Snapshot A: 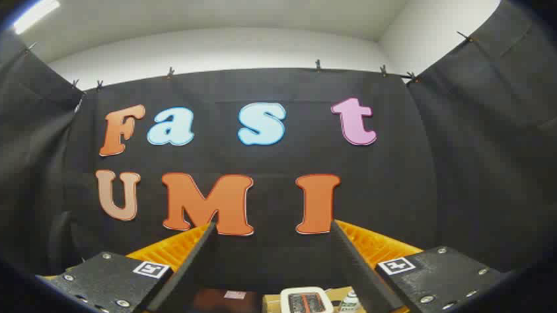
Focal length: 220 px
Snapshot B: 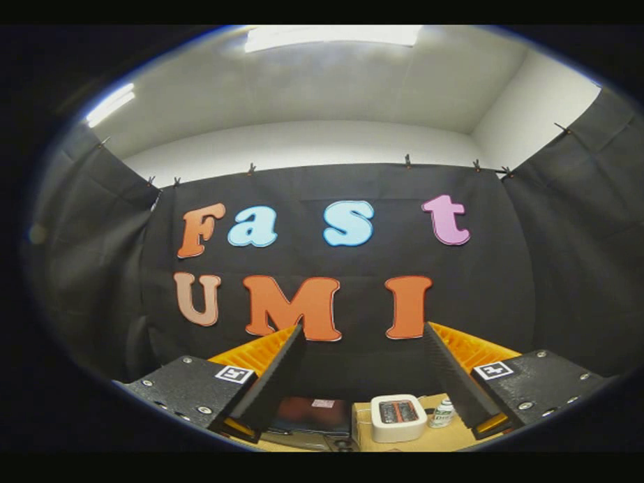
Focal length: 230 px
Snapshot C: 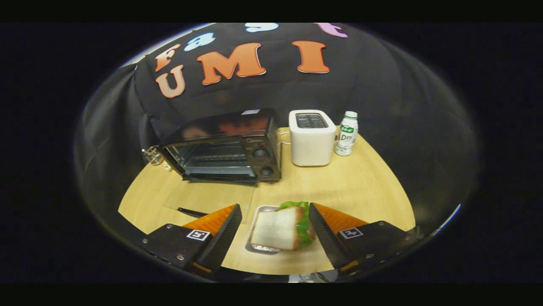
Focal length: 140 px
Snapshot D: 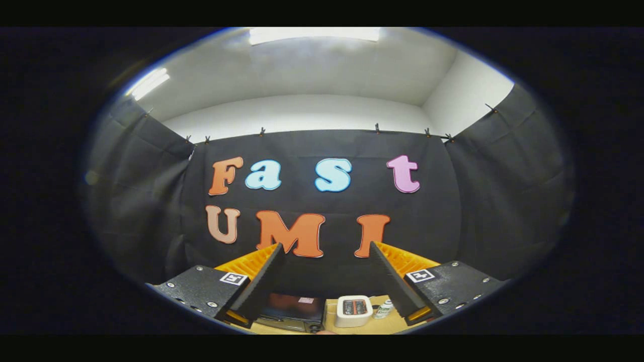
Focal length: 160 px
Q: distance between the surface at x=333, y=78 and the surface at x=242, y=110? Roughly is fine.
approximately 131 centimetres
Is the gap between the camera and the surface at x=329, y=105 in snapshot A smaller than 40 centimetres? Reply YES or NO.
NO
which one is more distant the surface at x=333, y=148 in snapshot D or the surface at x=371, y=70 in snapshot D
the surface at x=371, y=70 in snapshot D
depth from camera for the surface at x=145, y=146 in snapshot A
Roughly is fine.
approximately 83 centimetres
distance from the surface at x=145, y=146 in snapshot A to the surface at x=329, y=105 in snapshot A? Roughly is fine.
approximately 86 centimetres
